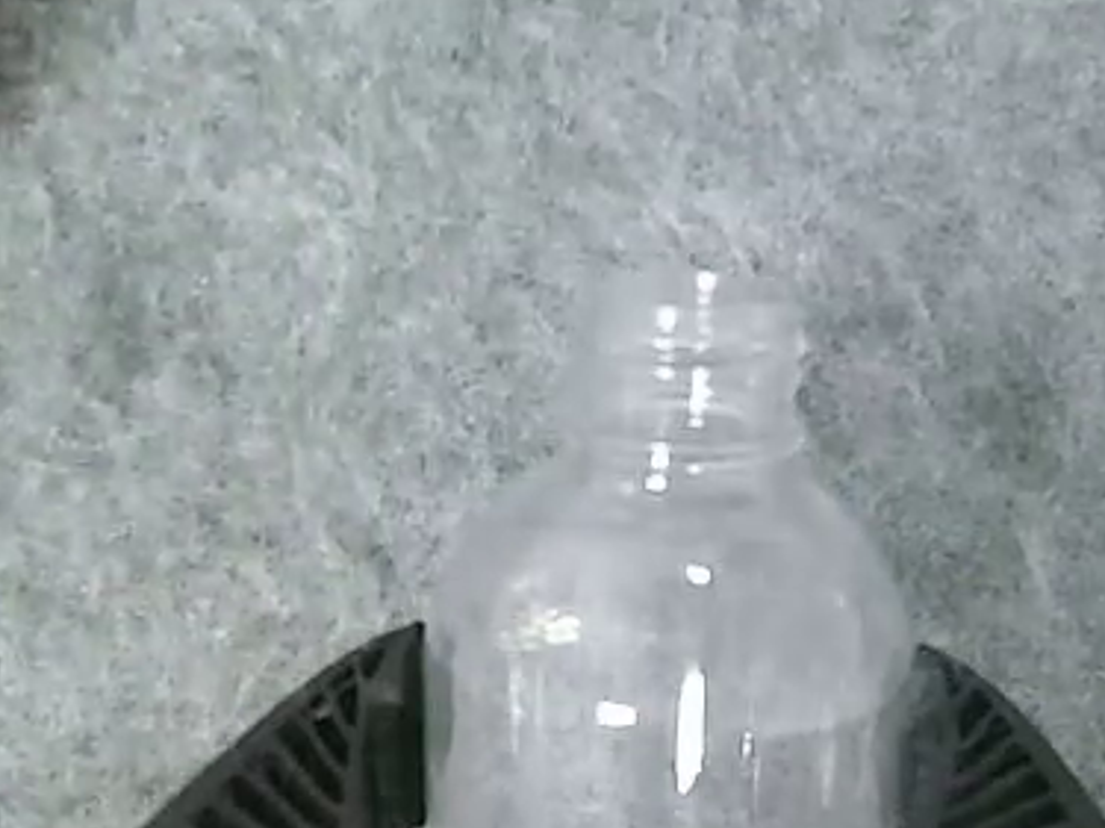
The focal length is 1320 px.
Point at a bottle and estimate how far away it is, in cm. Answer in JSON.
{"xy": [673, 643], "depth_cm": 13.0}
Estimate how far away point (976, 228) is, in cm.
18.1
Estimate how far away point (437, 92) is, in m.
0.185
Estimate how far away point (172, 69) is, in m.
0.185
